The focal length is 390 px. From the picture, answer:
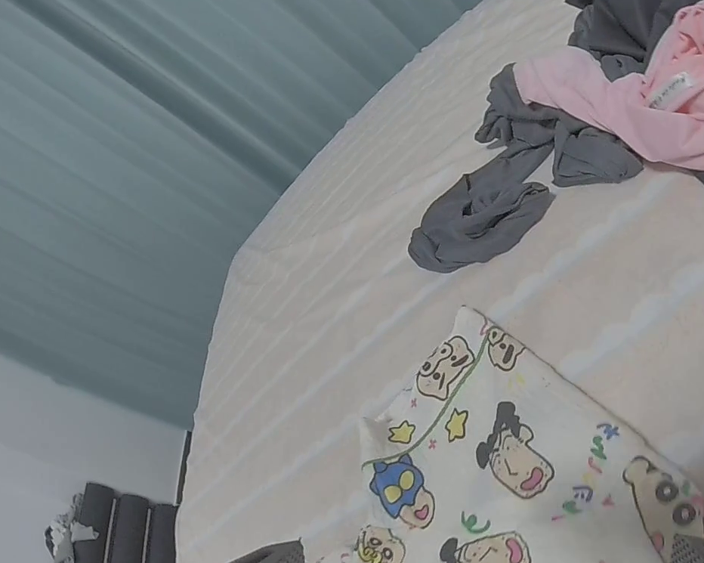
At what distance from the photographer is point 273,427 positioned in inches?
18.63

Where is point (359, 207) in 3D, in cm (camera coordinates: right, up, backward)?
(1.0, 11.2, -60.9)

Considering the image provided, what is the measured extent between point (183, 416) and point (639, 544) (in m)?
2.45

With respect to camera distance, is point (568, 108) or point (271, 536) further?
point (271, 536)

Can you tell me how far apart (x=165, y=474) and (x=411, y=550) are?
225.7 centimetres

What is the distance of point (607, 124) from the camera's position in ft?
0.77

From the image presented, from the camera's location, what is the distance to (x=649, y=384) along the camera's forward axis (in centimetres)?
15.5

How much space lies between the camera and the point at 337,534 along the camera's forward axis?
0.28 m

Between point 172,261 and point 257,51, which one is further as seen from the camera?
point 172,261

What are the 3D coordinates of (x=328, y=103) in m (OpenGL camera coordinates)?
(-0.099, 0.605, -1.341)

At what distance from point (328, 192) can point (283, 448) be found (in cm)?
52.6

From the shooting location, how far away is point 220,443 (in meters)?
0.61

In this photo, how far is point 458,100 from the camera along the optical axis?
56.4 cm

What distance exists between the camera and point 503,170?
345 millimetres

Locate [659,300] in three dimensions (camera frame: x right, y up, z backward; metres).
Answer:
(0.169, -0.005, -0.173)

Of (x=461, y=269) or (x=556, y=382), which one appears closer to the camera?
(x=556, y=382)

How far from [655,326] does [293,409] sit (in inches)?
15.30

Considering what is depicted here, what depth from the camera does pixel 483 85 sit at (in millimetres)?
526

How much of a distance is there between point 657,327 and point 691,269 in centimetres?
4.2

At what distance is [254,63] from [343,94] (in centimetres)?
31.0

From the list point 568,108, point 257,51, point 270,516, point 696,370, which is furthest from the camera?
point 257,51

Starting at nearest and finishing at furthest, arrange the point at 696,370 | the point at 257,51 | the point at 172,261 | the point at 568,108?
the point at 696,370, the point at 568,108, the point at 257,51, the point at 172,261

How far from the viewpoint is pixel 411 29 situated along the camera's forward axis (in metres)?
1.21
